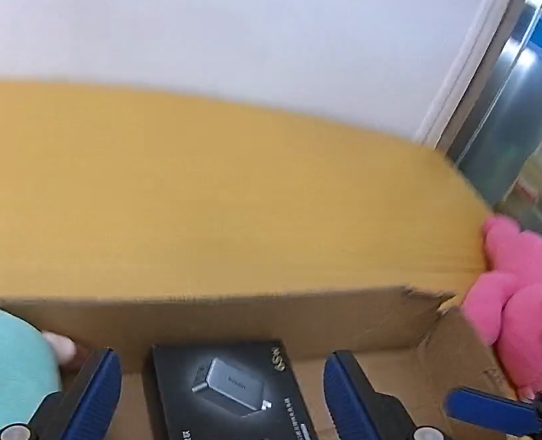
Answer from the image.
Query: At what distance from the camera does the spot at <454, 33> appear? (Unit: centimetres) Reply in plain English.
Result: Its depth is about 76.7 cm.
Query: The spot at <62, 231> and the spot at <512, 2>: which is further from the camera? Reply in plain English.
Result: It would be the spot at <512, 2>.
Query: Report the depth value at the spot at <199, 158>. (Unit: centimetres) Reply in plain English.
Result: Around 54.3 cm.
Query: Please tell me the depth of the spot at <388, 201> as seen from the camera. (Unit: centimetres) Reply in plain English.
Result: About 63.3 cm from the camera.
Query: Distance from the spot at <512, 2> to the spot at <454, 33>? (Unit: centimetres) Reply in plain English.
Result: About 18.9 cm apart.
